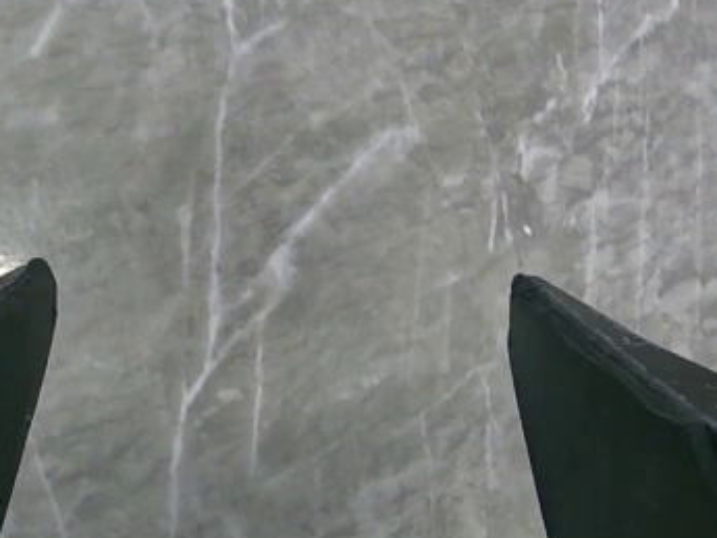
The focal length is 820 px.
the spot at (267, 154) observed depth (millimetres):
342
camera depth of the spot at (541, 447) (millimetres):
131
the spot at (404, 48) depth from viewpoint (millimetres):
373
